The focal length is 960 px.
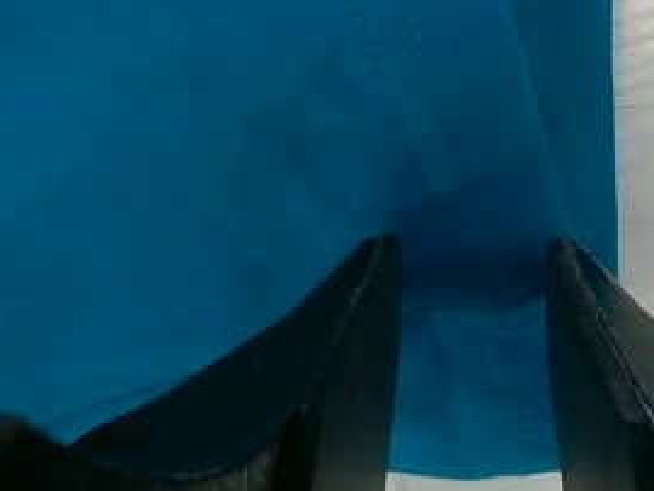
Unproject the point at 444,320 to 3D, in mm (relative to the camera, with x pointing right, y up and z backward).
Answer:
(20, -13, -165)

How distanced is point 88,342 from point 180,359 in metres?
0.016

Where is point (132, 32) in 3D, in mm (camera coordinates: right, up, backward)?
(-29, 32, -146)

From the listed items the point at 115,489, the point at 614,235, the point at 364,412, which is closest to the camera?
the point at 115,489

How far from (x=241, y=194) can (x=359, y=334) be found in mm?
54

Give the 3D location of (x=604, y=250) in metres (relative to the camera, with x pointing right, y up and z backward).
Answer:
(0.046, -0.001, -0.154)

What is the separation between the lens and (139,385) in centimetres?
17.8

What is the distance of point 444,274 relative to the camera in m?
0.159

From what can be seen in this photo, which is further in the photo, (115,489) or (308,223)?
(308,223)

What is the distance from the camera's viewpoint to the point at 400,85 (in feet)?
0.464

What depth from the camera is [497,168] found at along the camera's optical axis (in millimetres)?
145

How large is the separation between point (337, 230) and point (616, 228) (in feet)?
0.150

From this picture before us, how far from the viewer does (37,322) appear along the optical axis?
0.173 metres

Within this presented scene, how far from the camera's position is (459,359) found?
0.549 ft

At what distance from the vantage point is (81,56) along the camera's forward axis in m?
0.149

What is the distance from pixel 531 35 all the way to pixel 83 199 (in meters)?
0.076

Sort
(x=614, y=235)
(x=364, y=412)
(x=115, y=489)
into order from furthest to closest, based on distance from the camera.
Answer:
1. (x=614, y=235)
2. (x=364, y=412)
3. (x=115, y=489)

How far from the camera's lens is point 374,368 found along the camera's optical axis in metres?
0.119

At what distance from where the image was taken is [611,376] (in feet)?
0.291

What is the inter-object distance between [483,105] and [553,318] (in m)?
0.033
